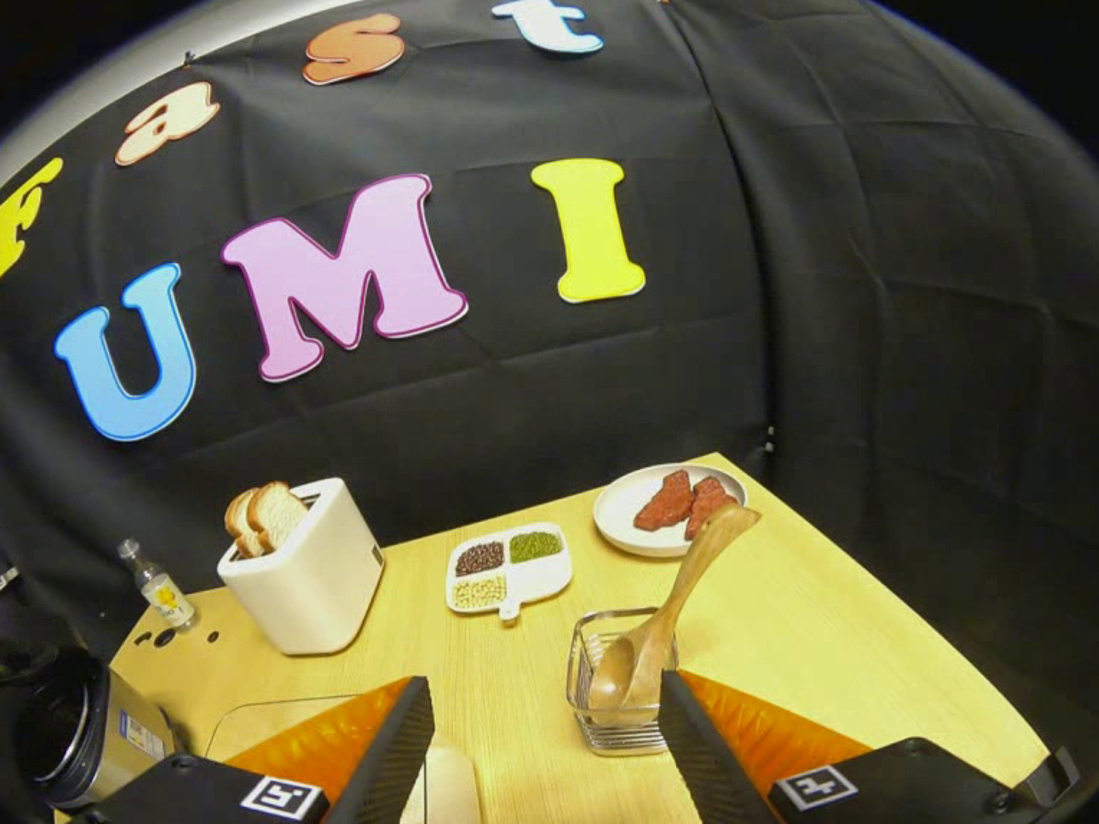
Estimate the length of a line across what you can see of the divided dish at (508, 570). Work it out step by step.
Actual size ≈ 16.0 cm
Edge pixels: (444, 591), (569, 558)
Size in pixels = √((569 − 444)² + (591 − 558)²) = 129 px
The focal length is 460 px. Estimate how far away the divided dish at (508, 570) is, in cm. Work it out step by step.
Distance = focal length × actual size / size in pixels = 460 × 16.0 / 129 = 57.1 cm
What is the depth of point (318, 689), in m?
0.422
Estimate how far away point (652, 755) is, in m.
0.284
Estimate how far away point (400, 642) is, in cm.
47.8
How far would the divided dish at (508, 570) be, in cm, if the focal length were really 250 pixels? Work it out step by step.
Distance = focal length × actual size / size in pixels = 250 × 16.0 / 129 = 31.0 cm
